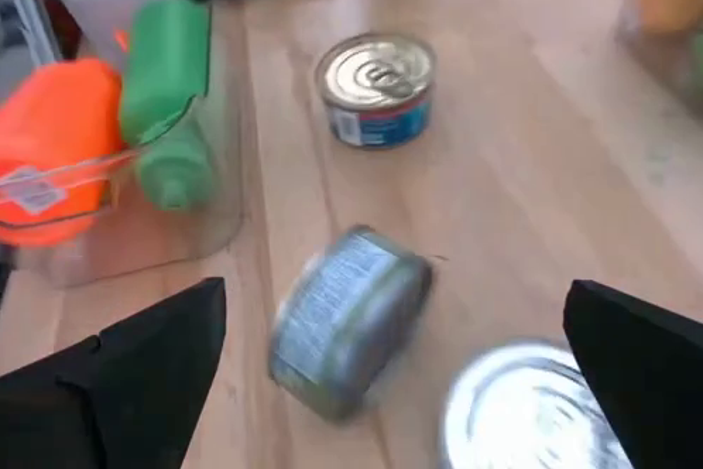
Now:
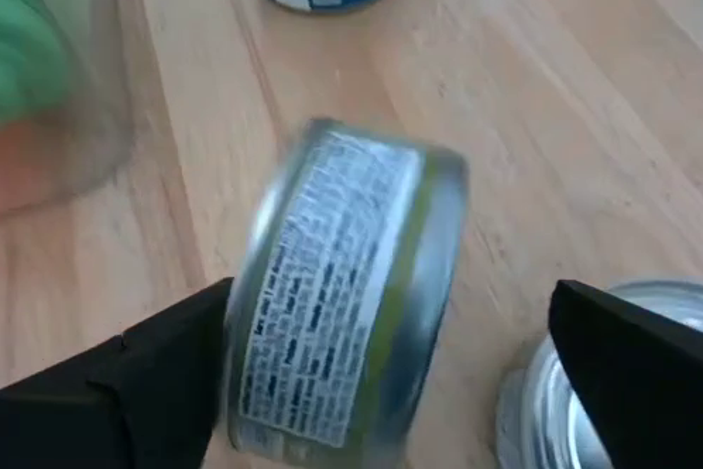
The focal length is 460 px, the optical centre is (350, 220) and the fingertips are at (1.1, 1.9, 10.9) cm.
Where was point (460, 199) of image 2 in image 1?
[408, 276]
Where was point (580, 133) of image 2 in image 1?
[536, 243]
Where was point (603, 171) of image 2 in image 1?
[547, 270]
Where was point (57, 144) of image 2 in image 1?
[198, 224]
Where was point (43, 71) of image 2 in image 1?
[199, 182]
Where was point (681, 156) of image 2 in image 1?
[606, 263]
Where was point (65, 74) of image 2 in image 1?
[211, 184]
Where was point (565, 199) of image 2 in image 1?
[517, 286]
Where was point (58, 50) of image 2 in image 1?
[210, 170]
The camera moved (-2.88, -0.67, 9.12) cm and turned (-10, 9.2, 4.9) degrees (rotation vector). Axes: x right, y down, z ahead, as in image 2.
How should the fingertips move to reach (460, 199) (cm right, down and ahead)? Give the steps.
Match in image 1: (408, 276)
Lens distortion: small
Without the rotation = (408, 276) rotated by (10, -9.2, -4.9) degrees = (335, 193)
Shift in x = 335 − 460 = -125 px
Pixels from centre = 335 − 350 = -15 px
Depth = (focal length × move right − pixels from centre × move ahead) / shift = (460 × (-2.88) − (-15) × 9.12) / (-125) = (-1324.8 − (-136.8)) / (-125) = -1188 / (-125) = 9.5 cm
Right of the camera = (x − centre x) × depth / focal length = (460 − 350) × 9.5 / 460 = 2.3 cm
Down from the camera = (y − centre y) × depth / focal length = (199 − 220) × 9.5 / 460 = -0.4 cm
Offset = (right, down, depth) − fingertips = (2.3, -0.4, 9.5) − (1.1, 1.9, 10.9) = (1.2, -2.3, -1.4) cm
Between the fingers? no
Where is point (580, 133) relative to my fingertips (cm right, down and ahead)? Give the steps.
Match in image 1: (536, 243)
Lens distortion: small
Without the rotation = (536, 243) rotated by (10, -9.2, -4.9) degrees = (454, 151)
Shift in x = 454 − 580 = -126 px
Pixels from centre = 454 − 350 = 104 px
Depth = (focal length × move right − pixels from centre × move ahead) / shift = (460 × (-2.88) − 104 × 9.12) / (-126) = (-1324.8 − 948.48) / (-126) = -2273.28 / (-126) = 18.0 cm
Right of the camera = (x − centre x) × depth / focal length = (580 − 350) × 18.0 / 460 = 9.0 cm
Down from the camera = (y − centre y) × depth / focal length = (133 − 220) × 18.0 / 460 = -3.4 cm
Offset = (right, down, depth) − fingertips = (9.0, -3.4, 18.0) − (1.1, 1.9, 10.9) = (7.9, -5.3, 7.1) cm
Between the fingers? no
